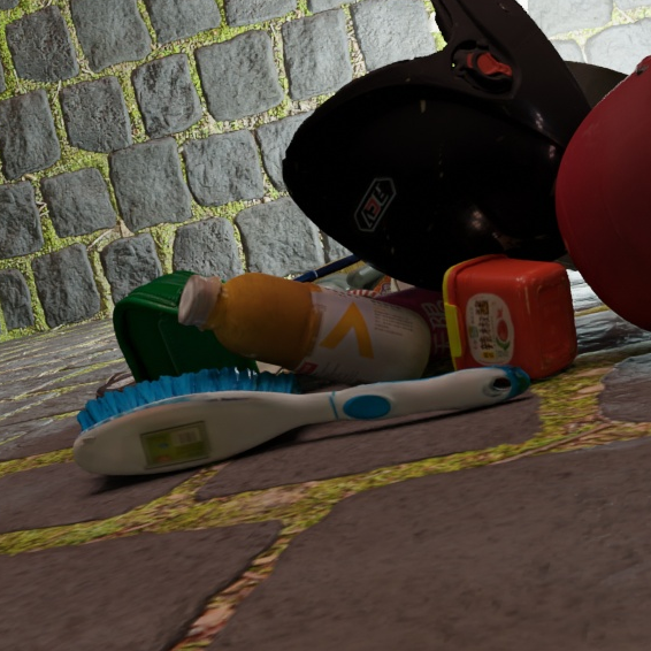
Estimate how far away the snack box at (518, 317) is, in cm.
77.3
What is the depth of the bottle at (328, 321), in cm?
79.2
